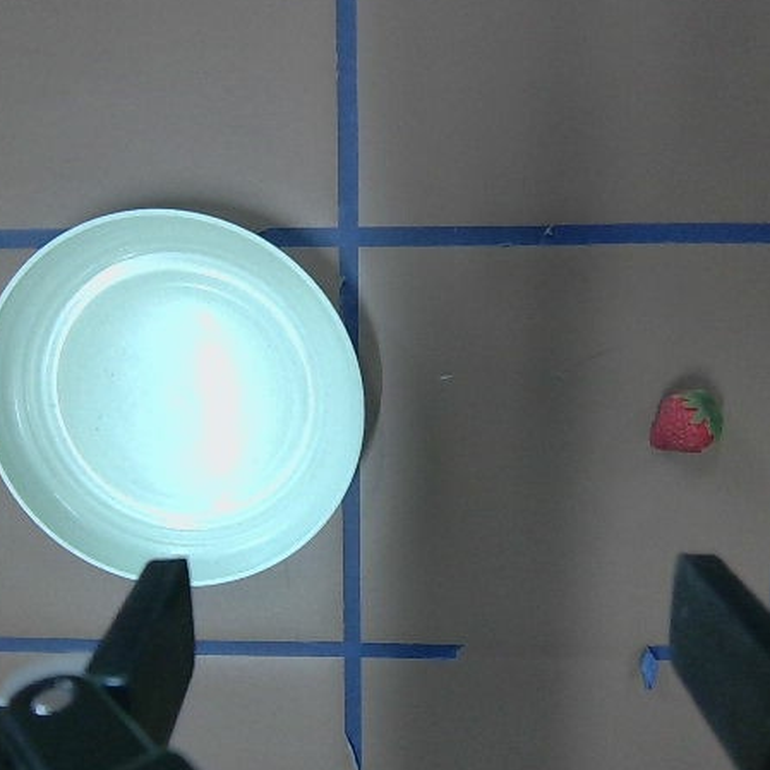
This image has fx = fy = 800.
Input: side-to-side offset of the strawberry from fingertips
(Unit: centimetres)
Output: That's 13.7 cm right.
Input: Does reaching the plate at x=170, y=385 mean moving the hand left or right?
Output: My answer: left.
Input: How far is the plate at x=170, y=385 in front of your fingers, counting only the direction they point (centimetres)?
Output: The plate at x=170, y=385: 26.1 cm.
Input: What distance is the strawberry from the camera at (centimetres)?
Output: It's roughly 39.0 cm from the lens.
